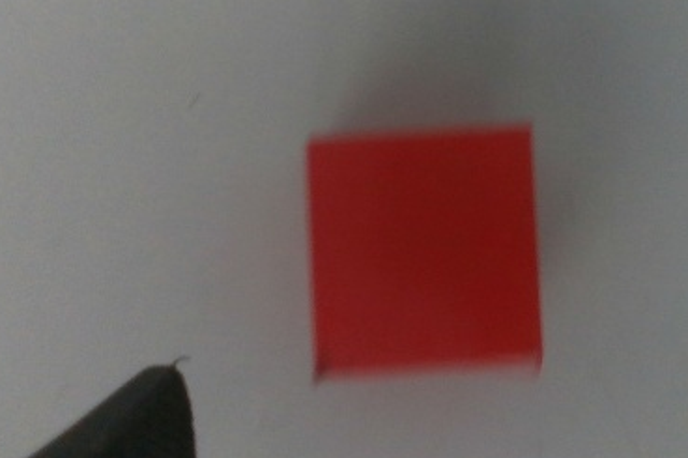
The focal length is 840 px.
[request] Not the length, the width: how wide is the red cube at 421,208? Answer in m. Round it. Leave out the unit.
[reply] 0.05
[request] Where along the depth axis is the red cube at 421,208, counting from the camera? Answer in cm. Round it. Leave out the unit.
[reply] 18
